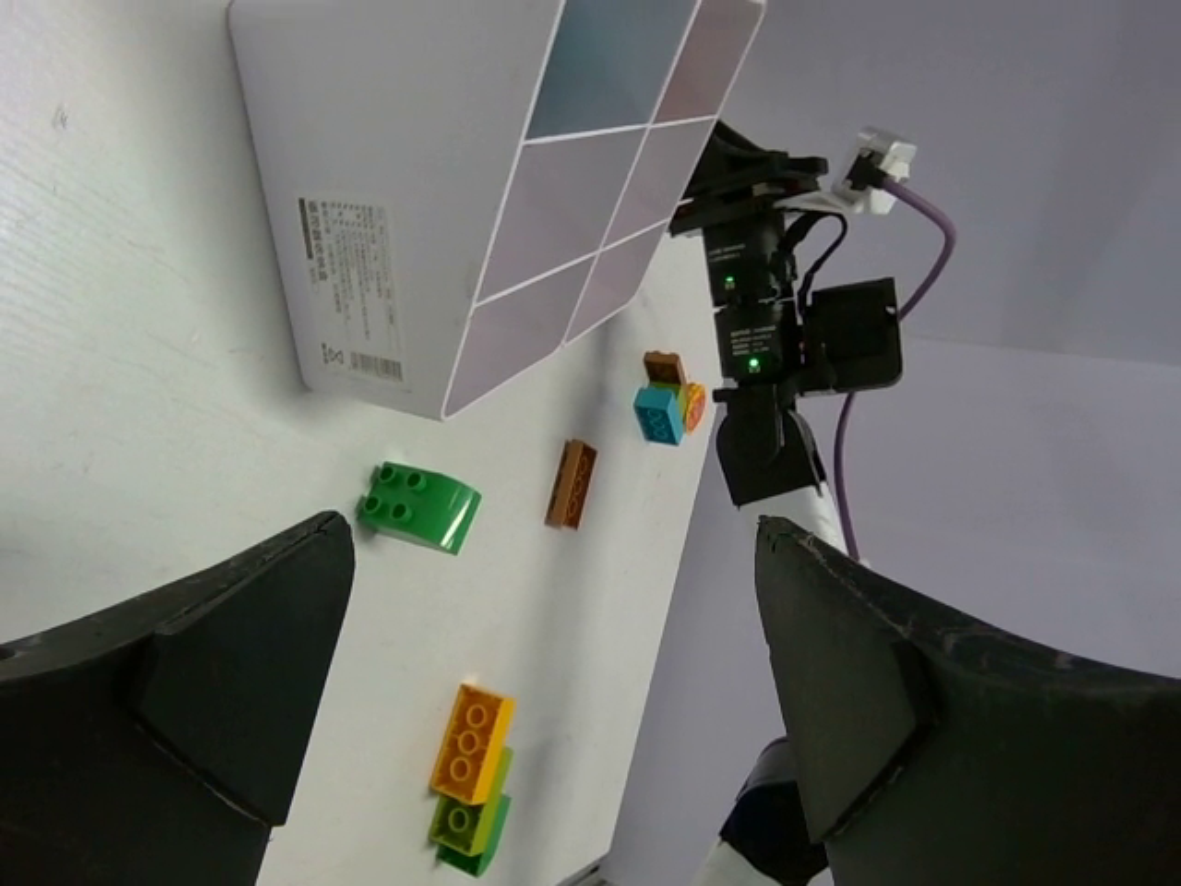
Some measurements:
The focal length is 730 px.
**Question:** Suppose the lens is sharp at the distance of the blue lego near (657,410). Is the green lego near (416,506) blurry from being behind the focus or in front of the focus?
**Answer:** In front of the focus.

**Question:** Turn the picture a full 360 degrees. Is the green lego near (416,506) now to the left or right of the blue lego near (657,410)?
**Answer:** Left.

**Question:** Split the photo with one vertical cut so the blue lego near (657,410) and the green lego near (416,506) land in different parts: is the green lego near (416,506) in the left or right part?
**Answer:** Left.

